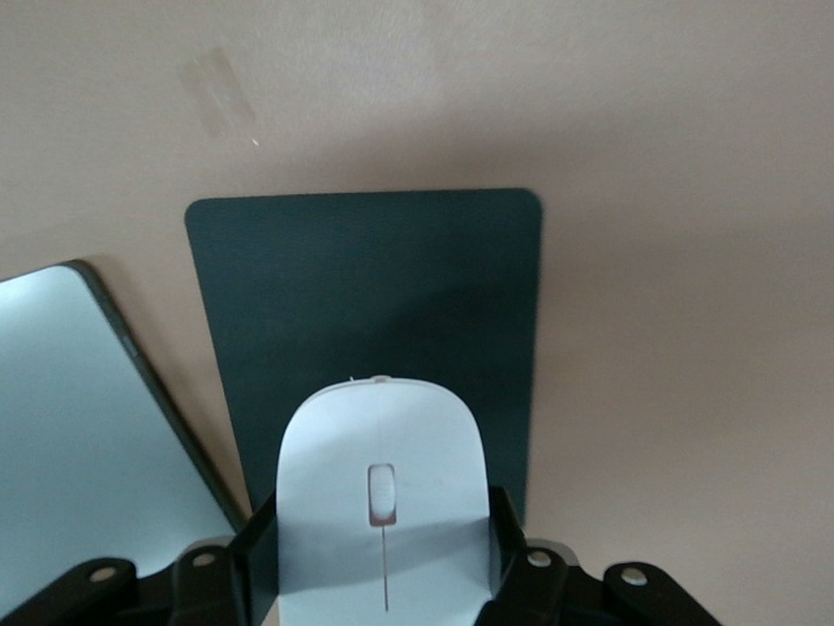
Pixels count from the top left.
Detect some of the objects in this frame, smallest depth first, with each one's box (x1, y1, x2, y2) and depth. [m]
- dark green mouse pad: [185, 189, 541, 515], 0.241 m
- silver laptop: [0, 262, 241, 617], 0.263 m

